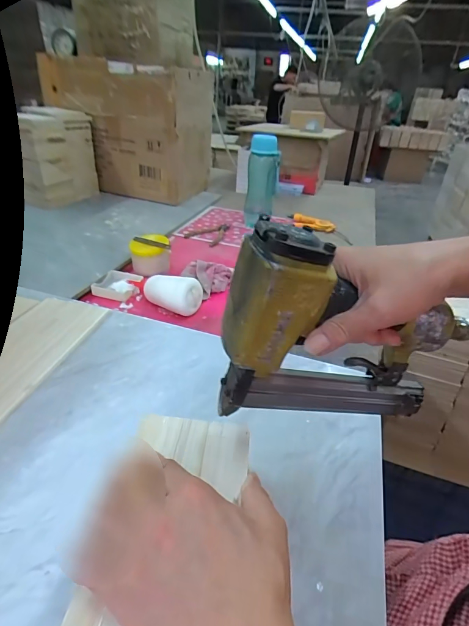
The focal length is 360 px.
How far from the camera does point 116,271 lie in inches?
28.09

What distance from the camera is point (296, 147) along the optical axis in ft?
4.183

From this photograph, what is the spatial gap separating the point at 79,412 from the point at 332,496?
0.285 meters

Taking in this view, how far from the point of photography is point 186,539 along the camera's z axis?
20.4 centimetres

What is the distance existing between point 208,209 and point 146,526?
1.018m

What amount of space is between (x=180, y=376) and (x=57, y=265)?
0.424 meters

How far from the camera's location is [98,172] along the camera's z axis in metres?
1.123

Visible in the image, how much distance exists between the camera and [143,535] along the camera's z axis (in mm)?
212

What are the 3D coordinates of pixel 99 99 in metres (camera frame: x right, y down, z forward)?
(-0.381, -0.601, 1.011)

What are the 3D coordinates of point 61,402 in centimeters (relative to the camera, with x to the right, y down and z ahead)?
(-20.2, 10.5, 42.1)

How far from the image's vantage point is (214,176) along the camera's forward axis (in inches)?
62.74

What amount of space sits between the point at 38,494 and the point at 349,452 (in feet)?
1.016

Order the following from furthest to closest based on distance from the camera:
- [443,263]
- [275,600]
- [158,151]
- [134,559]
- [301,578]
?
1. [158,151]
2. [301,578]
3. [443,263]
4. [134,559]
5. [275,600]

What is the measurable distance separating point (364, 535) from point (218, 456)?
14.8 centimetres

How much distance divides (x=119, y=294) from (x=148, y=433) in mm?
398

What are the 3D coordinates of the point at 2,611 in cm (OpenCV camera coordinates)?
(-16.6, 21.4, 25.8)

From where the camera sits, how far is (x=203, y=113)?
1099 millimetres

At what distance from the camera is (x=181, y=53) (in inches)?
51.70

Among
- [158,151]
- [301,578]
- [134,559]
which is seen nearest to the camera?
[134,559]

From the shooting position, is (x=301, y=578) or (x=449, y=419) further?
(x=449, y=419)

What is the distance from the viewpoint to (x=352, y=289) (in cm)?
27.2

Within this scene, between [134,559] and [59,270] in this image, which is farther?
[59,270]

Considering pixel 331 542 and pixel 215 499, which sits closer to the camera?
pixel 215 499
